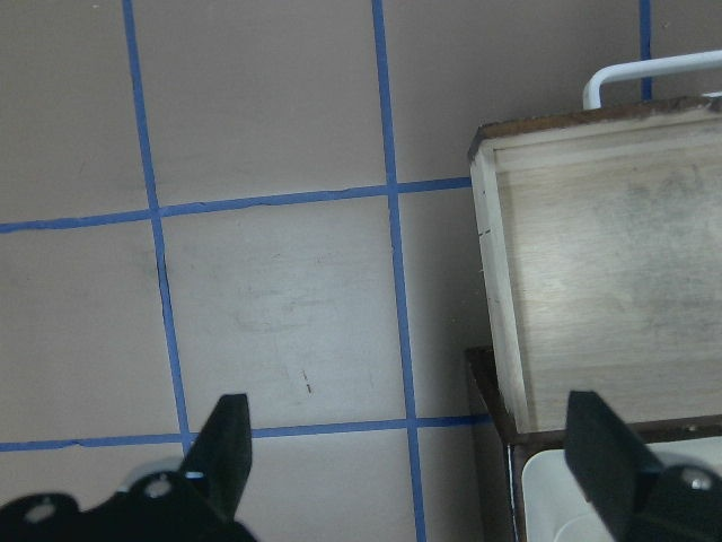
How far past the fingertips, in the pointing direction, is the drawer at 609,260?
9in.
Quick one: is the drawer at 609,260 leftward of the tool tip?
Nope.
